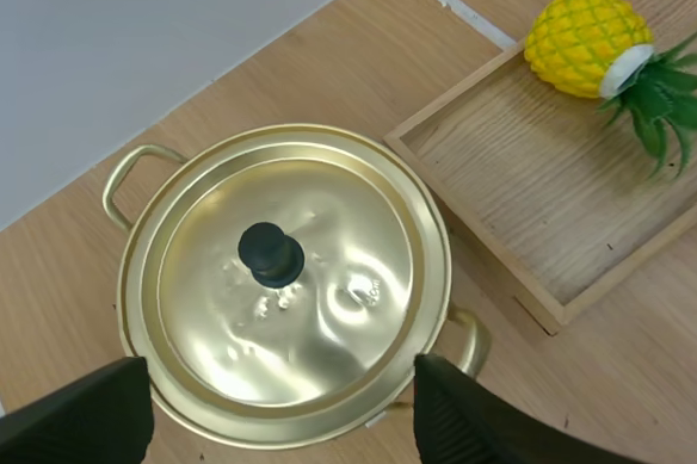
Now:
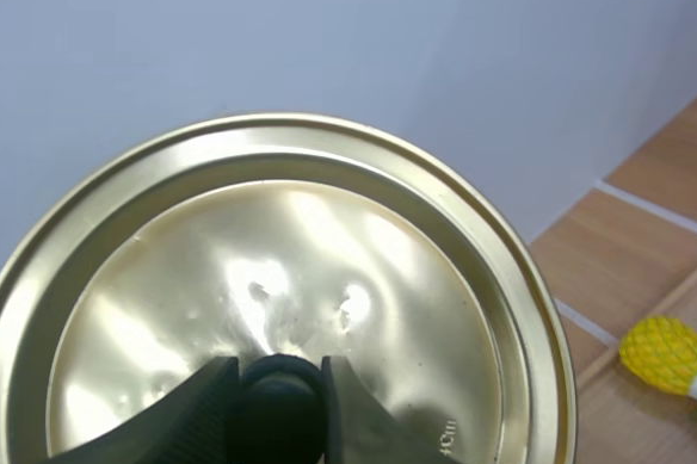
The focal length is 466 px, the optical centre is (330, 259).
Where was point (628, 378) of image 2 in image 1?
[526, 87]
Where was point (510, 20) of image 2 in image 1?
out of view
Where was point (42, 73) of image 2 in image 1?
out of view
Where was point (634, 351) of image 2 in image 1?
[546, 30]
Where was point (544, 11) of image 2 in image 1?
out of view
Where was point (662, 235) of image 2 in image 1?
out of view
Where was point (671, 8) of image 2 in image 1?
out of view
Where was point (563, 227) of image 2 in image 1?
out of view
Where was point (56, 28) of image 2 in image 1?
out of view
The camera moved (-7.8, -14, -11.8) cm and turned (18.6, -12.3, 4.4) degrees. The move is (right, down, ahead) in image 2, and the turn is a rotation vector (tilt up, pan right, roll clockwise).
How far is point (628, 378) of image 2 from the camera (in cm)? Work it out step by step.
Match in image 1: (526, 87)
Lens distortion: small
With the camera's turn undone = (526, 87) rotated by (-18.6, 12.3, -4.4) degrees = (628, 217)
Parallax in y = 217 − 378 = -161 px
Pixels from centre = 217 − 259 = -42 px
Depth = (focal length × move down − pixels from centre × move ahead) ÷ parallax = (466 × (-14) − (-42) × (-11.8)) ÷ (-161) = (-6524 − 495.6) ÷ (-161) = -7019.6 ÷ (-161) = 43.6 cm
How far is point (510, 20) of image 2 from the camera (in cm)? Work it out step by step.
Match in image 1: out of view, so can't triangulate
Depth ≈ 35.2 cm
